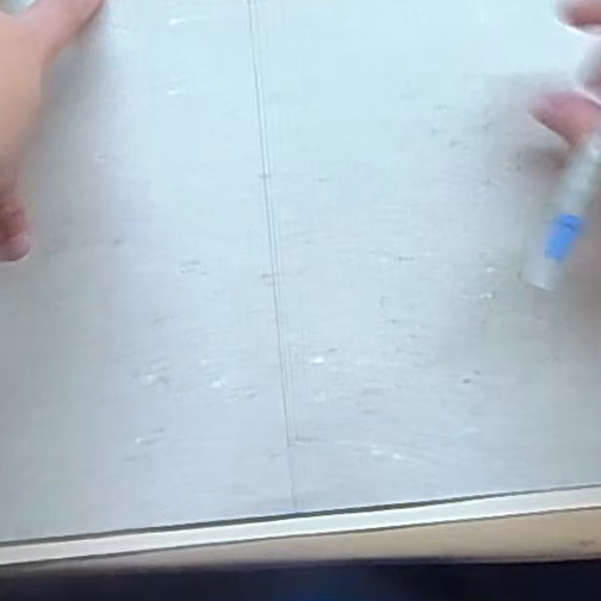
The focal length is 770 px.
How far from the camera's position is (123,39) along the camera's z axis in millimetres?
361

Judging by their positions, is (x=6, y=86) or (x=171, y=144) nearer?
(x=6, y=86)

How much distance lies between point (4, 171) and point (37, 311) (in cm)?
7.4

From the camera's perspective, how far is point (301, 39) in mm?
362

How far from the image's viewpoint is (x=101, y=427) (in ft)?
1.098

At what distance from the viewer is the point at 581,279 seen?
35.1 centimetres

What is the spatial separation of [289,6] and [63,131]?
120 mm

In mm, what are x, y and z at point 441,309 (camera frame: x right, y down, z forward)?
(64, 5, 354)

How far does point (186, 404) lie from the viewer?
0.340 m

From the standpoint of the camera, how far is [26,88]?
0.289 meters

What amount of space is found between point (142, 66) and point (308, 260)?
0.393 feet

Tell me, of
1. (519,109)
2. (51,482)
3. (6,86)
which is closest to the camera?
(6,86)

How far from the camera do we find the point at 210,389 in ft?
1.124

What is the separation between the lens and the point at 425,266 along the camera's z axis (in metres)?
0.356

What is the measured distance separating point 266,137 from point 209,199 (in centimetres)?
3.9

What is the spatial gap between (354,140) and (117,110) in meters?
0.111

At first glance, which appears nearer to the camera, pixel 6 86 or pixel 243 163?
pixel 6 86

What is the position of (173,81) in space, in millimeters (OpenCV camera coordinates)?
(-60, -102, 360)

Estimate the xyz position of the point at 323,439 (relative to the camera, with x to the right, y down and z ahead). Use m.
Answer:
(0.010, 0.062, 0.340)

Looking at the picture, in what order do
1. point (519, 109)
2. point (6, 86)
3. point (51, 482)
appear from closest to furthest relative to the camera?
point (6, 86) → point (51, 482) → point (519, 109)

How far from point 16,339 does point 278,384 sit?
0.398ft

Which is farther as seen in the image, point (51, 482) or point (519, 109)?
point (519, 109)

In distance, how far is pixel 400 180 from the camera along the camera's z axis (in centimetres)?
35.9
